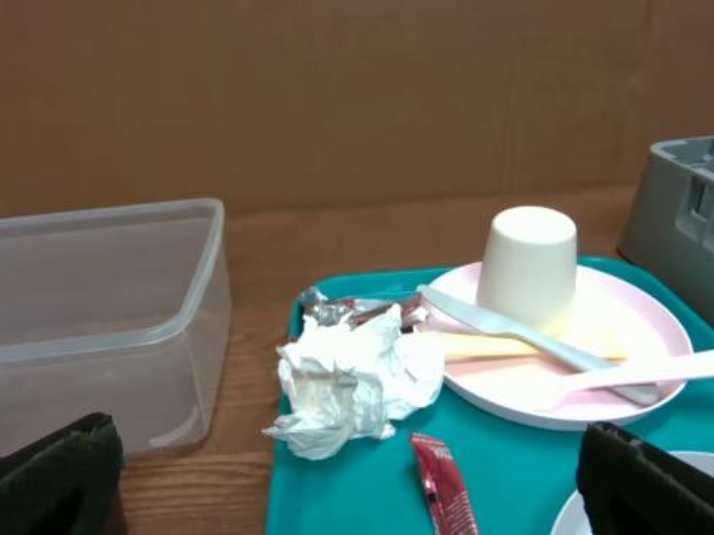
Question: With y measured upward from the image's bottom edge, is the y of the white cup greater than the y of the red sachet at (x=444, y=485)?
Answer: yes

Question: Suppose the pinkish plate at (x=622, y=321) gets bumped leftward in the photo. Does that move it toward the centre?
Answer: yes

